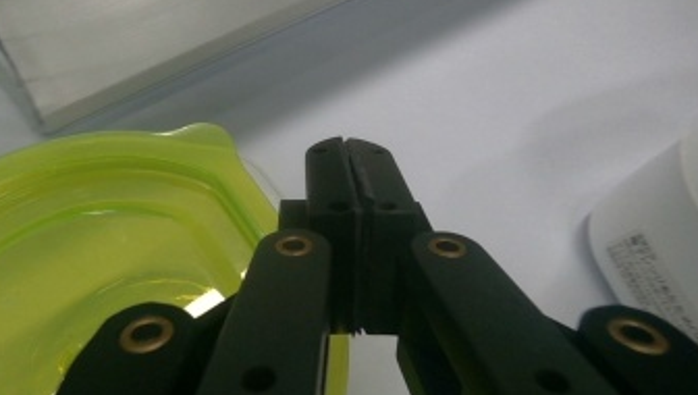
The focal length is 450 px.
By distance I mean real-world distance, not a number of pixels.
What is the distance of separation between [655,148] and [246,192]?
0.606 ft

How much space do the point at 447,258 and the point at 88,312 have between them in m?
0.12

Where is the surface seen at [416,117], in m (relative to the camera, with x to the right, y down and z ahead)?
(0.029, -0.035, 0.201)

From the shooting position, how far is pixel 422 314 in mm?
74

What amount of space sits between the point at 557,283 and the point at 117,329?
0.16 metres

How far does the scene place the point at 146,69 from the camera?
0.17m

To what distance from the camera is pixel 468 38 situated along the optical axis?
227mm

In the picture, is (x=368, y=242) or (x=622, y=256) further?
(x=622, y=256)

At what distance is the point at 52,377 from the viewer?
0.12m

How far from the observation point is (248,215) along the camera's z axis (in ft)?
0.51

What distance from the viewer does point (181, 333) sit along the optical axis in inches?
2.31

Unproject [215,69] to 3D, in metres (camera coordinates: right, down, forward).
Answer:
(-0.060, -0.057, 0.194)

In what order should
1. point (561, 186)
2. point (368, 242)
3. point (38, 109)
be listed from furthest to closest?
point (561, 186), point (38, 109), point (368, 242)

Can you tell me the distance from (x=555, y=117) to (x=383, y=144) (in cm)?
8.4

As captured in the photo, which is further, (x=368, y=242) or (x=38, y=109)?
(x=38, y=109)

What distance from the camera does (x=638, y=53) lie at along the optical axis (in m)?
0.24

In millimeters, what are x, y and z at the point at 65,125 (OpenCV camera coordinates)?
(-111, -28, 167)

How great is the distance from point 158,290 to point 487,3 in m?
0.21

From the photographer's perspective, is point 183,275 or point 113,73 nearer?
point 183,275

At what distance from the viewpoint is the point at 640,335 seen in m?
0.06

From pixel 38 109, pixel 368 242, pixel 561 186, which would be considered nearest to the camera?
pixel 368 242

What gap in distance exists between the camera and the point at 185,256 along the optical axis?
149 millimetres
